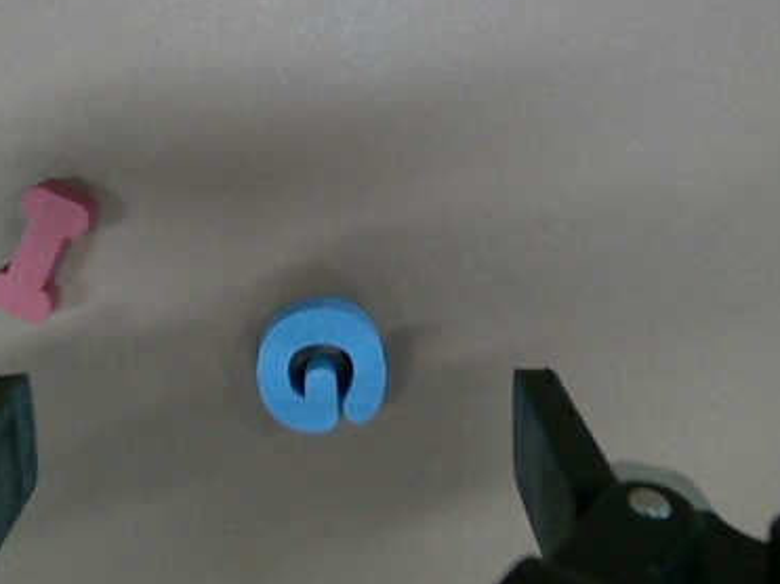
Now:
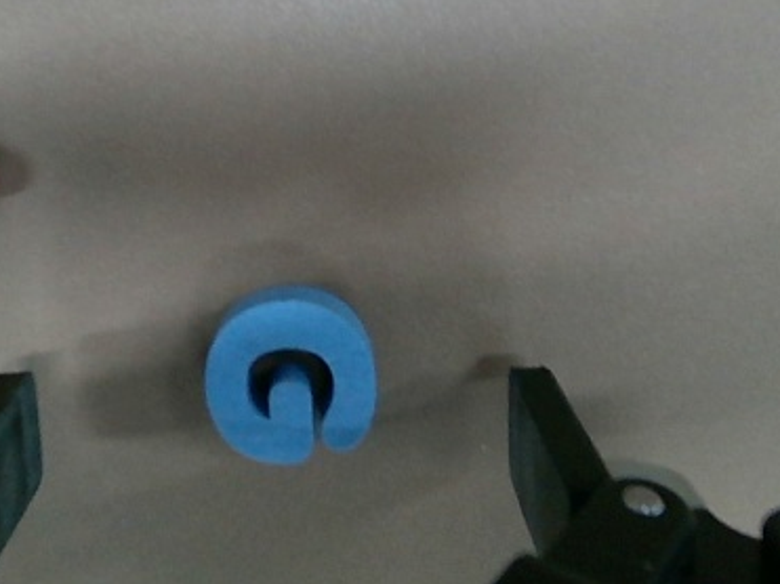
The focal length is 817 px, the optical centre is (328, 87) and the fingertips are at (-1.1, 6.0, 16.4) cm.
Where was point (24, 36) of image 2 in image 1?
[122, 103]
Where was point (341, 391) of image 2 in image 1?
[359, 377]
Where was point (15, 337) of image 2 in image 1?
[112, 332]
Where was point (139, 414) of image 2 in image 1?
[203, 394]
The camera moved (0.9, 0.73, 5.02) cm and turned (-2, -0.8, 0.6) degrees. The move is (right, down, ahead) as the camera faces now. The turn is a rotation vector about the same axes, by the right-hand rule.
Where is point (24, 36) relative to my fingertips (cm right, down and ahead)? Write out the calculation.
Same point in image 1: (122, 103)
Lens distortion: small
With the camera's turn undone = (122, 103) rotated by (2, 0.8, -0.6) degrees = (134, 77)
Disparity in x = 134 - 24 = 110 px
Pixels from centre = 134 - 328 = -194 px
Depth = (focal length · move right - pixels from centre · move ahead) / disparity = (817 · 0.9 - (-194) · 5.02) / 110 = (735.3 - (-973.88)) / 110 = 1709.18 / 110 = 15.5 cm
Right of the camera = (x - centre x) · depth / focal length = (24 - 328) · 15.5 / 817 = -5.8 cm
Down from the camera = (y - centre y) · depth / focal length = (36 - 87) · 15.5 / 817 = -1.0 cm
From the fingertips = (right, down, depth) - fingertips = (-5.8, -1.0, 15.5) - (-1.1, 6.0, 16.4) = (-4.7, -7.0, -0.9) cm
If I closed now, would that point be between the fingertips? no
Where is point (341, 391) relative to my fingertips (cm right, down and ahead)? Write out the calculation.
Same point in image 1: (359, 377)
Lens distortion: small
With the camera's turn undone = (359, 377) rotated by (2, 0.8, -0.6) degrees = (373, 345)
Disparity in y = 345 - 391 = -46 px
Pixels from centre = 345 - 87 = 258 px
Depth = (focal length · move down - pixels from centre · move ahead) / disparity = (817 · 0.73 - 258 · 5.02) / (-46) = (596.41 - 1295.16) / (-46) = -698.75 / (-46) = 15.2 cm
Right of the camera = (x - centre x) · depth / focal length = (341 - 328) · 15.2 / 817 = 0.2 cm
Down from the camera = (y - centre y) · depth / focal length = (391 - 87) · 15.2 / 817 = 5.7 cm
From the fingertips = (right, down, depth) - fingertips = (0.2, 5.7, 15.2) - (-1.1, 6.0, 16.4) = (1.3, -0.3, -1.2) cm
If I closed now, would that point be between the fingertips? yes
